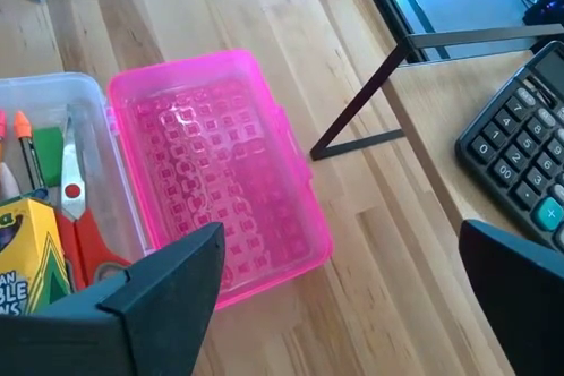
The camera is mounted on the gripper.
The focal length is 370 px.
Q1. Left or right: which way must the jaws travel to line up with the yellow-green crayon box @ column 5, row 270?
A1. Left.

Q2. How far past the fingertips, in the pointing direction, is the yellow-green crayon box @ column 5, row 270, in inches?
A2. 3.3 in.

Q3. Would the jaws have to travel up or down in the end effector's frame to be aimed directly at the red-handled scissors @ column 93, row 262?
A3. Down.

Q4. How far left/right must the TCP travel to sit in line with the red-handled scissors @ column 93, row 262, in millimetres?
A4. 173 mm left.

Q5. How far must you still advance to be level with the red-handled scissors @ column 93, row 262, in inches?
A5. 5.3 in.

